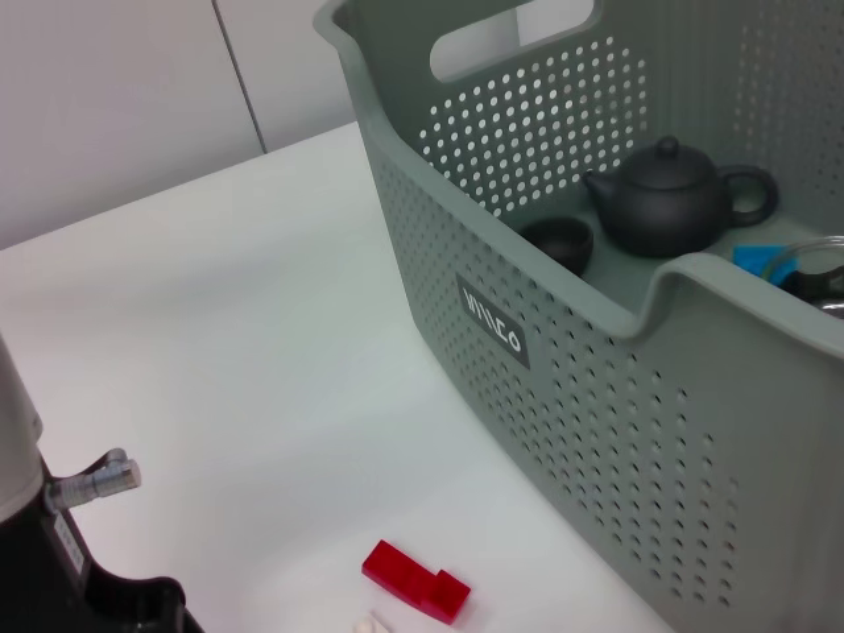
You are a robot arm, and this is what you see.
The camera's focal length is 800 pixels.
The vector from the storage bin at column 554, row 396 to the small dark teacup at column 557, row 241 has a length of 22.0 centimetres.
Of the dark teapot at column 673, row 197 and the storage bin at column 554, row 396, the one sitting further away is the dark teapot.
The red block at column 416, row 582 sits 35.4 centimetres from the camera.
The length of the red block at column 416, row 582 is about 5.0 centimetres.
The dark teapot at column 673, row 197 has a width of 9.3 centimetres.
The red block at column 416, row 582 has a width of 1.7 centimetres.
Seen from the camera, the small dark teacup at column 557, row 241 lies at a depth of 51.0 centimetres.
